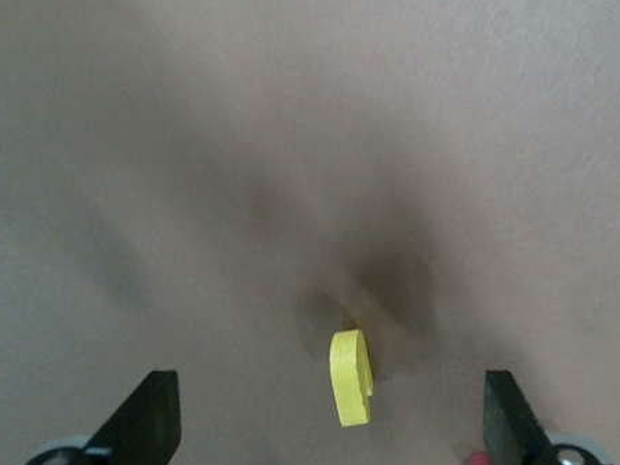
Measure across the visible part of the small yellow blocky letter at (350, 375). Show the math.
Actual span ≈ 2.6 cm
Opposite edges: (343, 331), (359, 424)
Apparent span = √((359 - 343)² + (424 - 331)²) = 94 px
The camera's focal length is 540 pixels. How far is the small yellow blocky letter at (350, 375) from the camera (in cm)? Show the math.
Distance = focal length × actual span / apparent span = 540 × 2.6 / 94 = 14.9 cm
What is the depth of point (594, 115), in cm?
15.5
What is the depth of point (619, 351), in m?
0.167
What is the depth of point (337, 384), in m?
0.150
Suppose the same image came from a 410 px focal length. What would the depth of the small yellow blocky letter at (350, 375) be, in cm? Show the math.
Distance = focal length × actual span / apparent span = 410 × 2.6 / 94 = 11.3 cm
